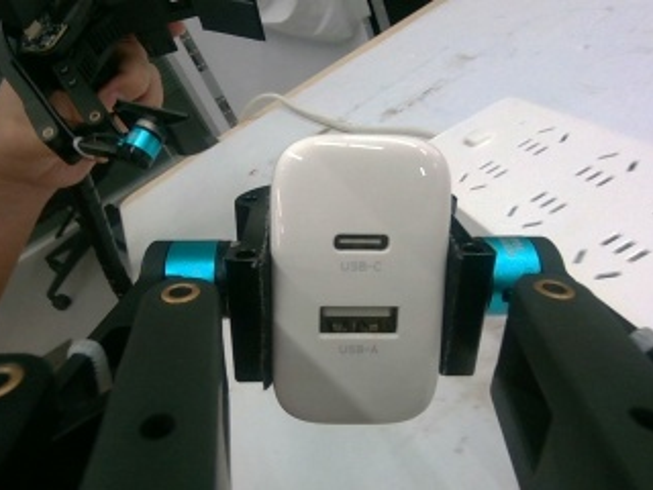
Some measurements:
Prompt: Which is farther away in this picture, the spot at pixel (576, 258) or the spot at pixel (331, 341)?
Response: spot at pixel (576, 258)

Prompt: Report the depth value at the spot at pixel (333, 341). [centimeters]
Response: 9.1

Prompt: Estimate the real-world distance between the spot at pixel (403, 158) and the spot at pixel (333, 341). [centimeters]
Response: 3.9

Prompt: Which lies at a shorter distance from the camera: the spot at pixel (403, 158) or the spot at pixel (513, 111)?
Response: spot at pixel (403, 158)

Prompt: Please tell me the depth of the spot at pixel (531, 403) as seen from the camera. [centimeters]
Response: 7.4

Prompt: From this vantage point, how far off is the spot at pixel (92, 109), in centimeters?
Response: 20.8

